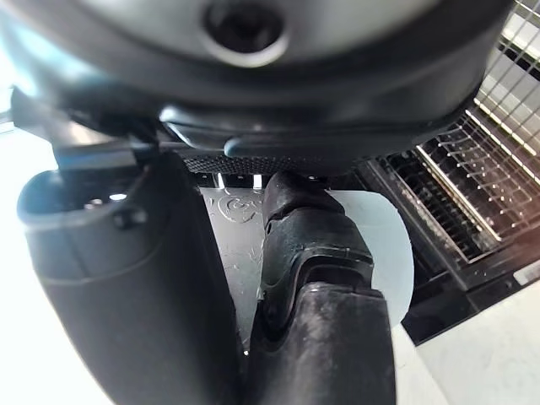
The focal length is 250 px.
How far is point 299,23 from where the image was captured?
4.1cm

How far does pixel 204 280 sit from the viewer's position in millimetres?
62

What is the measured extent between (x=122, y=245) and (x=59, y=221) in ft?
0.04

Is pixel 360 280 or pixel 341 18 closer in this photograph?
pixel 341 18

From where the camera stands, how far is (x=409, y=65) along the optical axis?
0.05 meters

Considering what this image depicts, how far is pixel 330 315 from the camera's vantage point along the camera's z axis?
0.188 feet

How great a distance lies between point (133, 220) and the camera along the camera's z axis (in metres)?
0.05

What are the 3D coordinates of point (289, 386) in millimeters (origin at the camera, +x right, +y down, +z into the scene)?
(5, 38, 55)

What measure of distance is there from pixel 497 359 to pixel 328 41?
1.073ft

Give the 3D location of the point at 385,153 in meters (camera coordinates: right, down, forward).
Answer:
(0.030, -0.015, 0.066)

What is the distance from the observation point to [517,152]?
0.41m

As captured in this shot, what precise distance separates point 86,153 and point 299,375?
2.48 inches

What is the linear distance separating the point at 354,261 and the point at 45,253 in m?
0.07

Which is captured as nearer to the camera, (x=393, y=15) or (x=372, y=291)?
(x=393, y=15)

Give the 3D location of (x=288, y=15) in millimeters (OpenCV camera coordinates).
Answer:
(3, -31, 40)

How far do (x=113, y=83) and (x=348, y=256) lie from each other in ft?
0.21

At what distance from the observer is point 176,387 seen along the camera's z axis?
0.197 ft

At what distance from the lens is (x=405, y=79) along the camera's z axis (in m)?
0.05

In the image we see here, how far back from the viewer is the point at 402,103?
52mm

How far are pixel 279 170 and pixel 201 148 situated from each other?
4.0 centimetres
